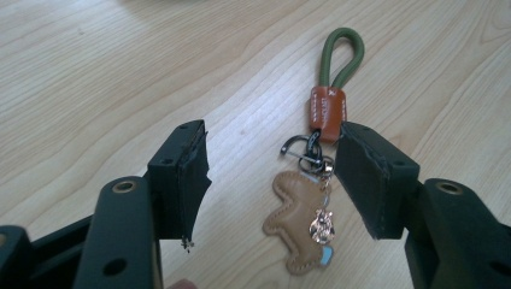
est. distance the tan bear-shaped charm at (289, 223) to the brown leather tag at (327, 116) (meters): 0.073
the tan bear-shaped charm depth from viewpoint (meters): 0.149
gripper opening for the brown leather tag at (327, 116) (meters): 0.025
